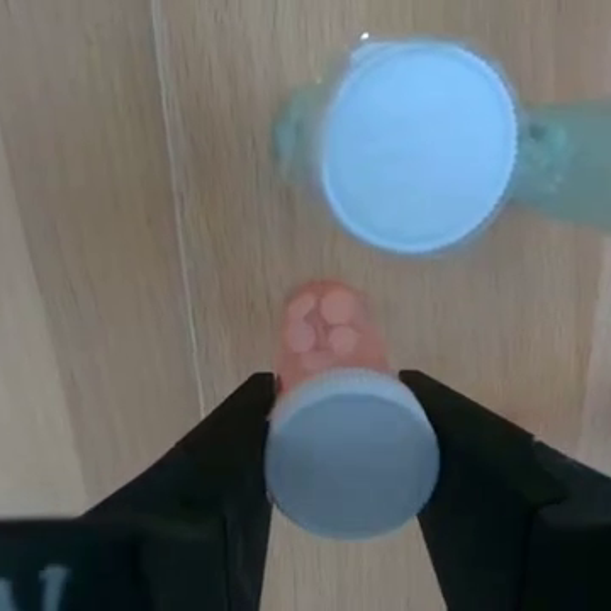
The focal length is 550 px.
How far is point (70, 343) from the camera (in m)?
0.179
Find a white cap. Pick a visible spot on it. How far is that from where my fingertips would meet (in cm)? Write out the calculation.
Where the fingertips would meet: at (338, 398), depth ≈ 10.9 cm
White cap: at (350, 443), depth ≈ 7.5 cm
Forward = object depth - fingertip depth = 7.5 - 10.9 = -3.4 cm
Right of the fingertips ≈ -0.2 cm
Down from the fingertips ≈ 0.0 cm
Total distance = √(forward² + right² + down²) = √((-3.4)² + (-0.2)² + 0.0²) = 3.4 cm
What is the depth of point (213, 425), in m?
0.078
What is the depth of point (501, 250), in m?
0.141
